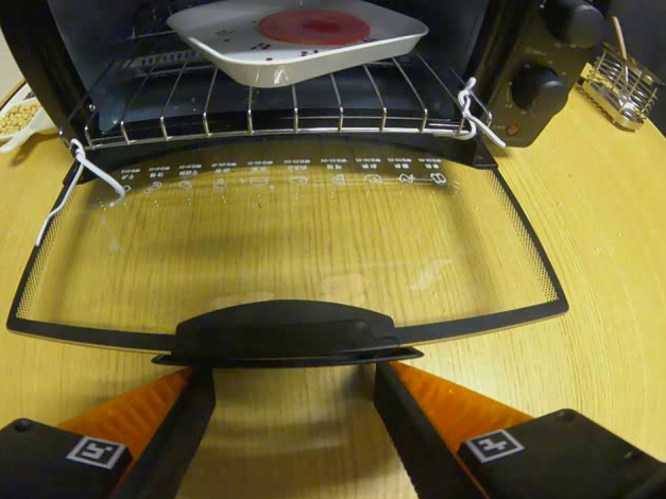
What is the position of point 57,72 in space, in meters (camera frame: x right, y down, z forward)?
(-0.147, -0.109, 0.120)

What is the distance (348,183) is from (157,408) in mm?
179

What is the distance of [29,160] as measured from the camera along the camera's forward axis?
203 mm

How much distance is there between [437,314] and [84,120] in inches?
9.31

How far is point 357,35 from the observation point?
0.577ft

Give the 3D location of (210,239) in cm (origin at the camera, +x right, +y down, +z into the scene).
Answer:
(-7.0, -0.6, 19.0)

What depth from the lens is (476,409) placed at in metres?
0.101

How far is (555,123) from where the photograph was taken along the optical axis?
11.52 inches

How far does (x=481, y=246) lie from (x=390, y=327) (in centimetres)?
11.3

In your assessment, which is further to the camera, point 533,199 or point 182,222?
point 533,199

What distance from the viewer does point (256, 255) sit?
0.621ft

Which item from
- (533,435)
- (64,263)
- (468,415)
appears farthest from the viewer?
(64,263)

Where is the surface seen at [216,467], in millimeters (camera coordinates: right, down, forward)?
(-53, 126, 133)

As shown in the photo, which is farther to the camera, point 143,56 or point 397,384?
point 143,56

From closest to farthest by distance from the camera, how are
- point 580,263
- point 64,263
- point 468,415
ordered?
point 468,415 → point 64,263 → point 580,263

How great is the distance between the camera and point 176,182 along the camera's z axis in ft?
0.675

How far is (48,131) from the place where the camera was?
20.4 cm

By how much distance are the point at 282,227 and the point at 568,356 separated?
0.204 m

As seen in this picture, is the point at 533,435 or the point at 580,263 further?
the point at 580,263

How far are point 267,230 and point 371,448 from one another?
0.148m

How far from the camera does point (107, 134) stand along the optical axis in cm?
16.1

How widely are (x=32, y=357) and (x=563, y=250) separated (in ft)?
1.175

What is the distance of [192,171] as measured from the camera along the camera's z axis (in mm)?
208
